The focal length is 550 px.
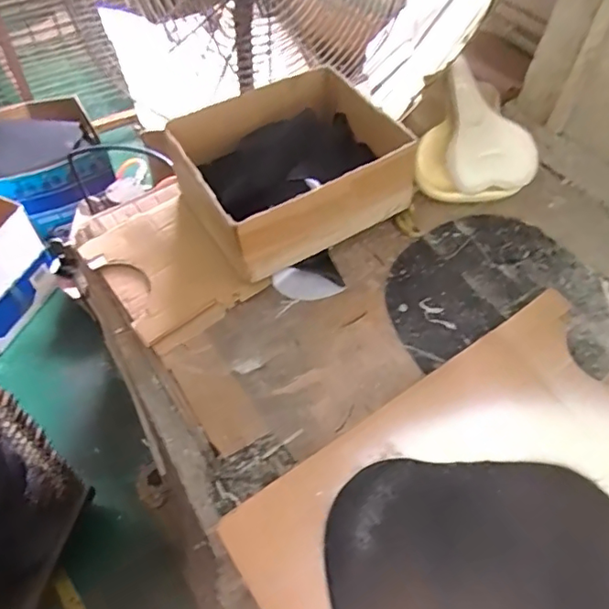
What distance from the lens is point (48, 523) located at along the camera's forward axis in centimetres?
116.3

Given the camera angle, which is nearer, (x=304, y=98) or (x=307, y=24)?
(x=304, y=98)

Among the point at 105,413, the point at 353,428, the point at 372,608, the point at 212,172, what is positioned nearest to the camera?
the point at 372,608

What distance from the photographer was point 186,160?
858mm

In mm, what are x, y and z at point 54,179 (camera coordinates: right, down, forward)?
(-843, -423, 1847)

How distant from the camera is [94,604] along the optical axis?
1.337 m

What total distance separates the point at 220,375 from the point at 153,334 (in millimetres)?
128

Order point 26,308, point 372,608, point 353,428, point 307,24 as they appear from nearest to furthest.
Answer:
point 372,608, point 353,428, point 307,24, point 26,308

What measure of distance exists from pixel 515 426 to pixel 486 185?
42.5cm

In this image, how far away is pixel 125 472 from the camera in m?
1.499

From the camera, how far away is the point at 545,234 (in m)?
0.936

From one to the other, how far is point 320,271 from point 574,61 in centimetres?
57.3

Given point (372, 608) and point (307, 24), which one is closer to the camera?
point (372, 608)

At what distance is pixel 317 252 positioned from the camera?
87.5 centimetres

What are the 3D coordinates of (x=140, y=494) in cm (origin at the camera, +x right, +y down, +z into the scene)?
(-44.2, 51.3, 146.9)

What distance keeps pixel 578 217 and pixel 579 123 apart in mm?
171

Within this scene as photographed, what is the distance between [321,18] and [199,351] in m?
0.778

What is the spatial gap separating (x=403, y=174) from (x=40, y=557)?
1.033m

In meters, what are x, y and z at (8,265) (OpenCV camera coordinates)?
(-0.899, -0.120, 1.663)

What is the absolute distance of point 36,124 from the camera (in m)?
1.902

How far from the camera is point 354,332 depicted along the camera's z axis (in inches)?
32.69

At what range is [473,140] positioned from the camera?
95.2 centimetres

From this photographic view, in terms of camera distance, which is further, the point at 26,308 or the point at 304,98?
the point at 26,308
